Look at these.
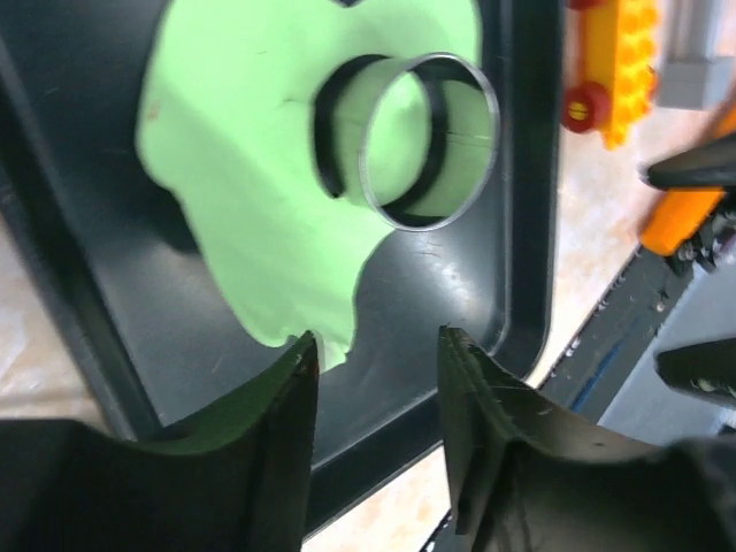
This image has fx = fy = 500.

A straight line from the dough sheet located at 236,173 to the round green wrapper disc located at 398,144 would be 7.7 centimeters long.
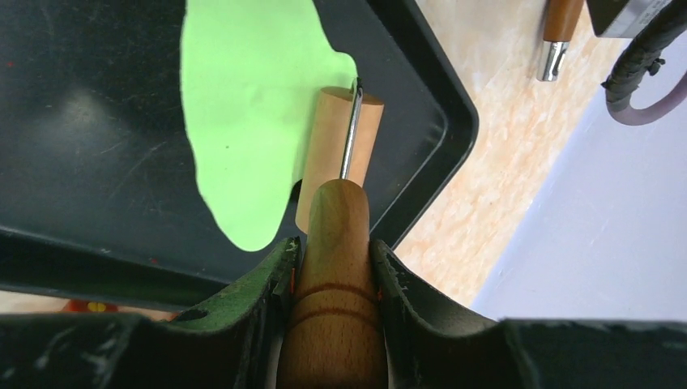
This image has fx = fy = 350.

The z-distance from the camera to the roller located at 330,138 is 21.6 centimeters.
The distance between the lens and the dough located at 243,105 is 20.0 centimeters.
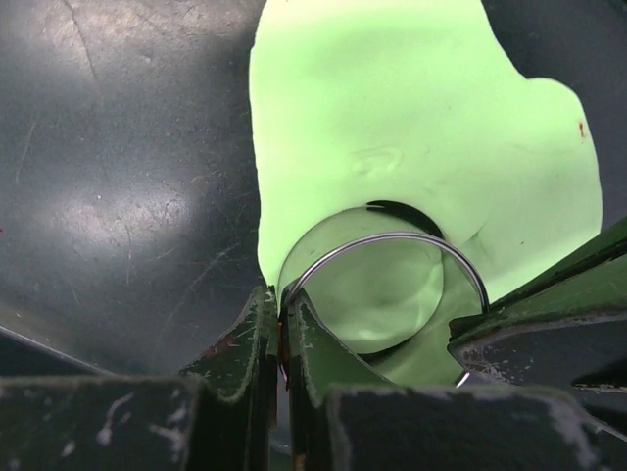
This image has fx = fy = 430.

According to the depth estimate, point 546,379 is 11.7 centimeters from the camera.
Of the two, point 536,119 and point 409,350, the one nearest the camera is point 536,119.
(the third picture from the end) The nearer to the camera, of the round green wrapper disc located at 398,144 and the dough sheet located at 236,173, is the dough sheet.
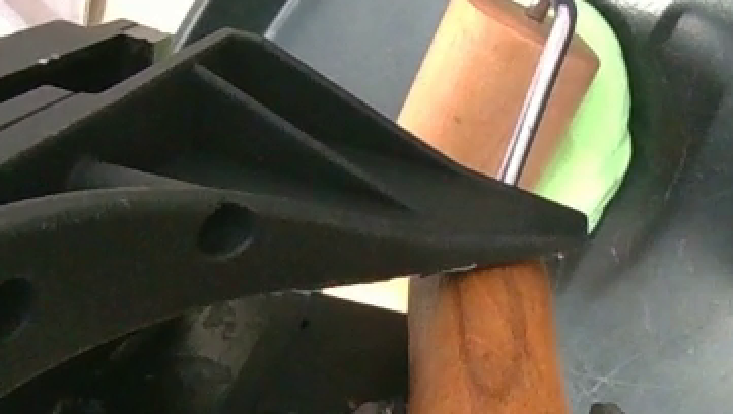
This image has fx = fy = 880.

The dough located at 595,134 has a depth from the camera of 22.5 centimeters.
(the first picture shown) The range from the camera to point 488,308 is 31.3 centimeters.
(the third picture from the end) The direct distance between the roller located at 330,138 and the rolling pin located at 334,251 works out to 11.0 centimeters.
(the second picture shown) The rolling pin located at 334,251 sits 12.1 centimeters from the camera.
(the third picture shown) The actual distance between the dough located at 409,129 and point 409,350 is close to 8.7 centimeters.
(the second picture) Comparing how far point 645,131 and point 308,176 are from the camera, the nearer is point 308,176.
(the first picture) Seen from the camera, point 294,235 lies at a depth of 21.3 centimeters.
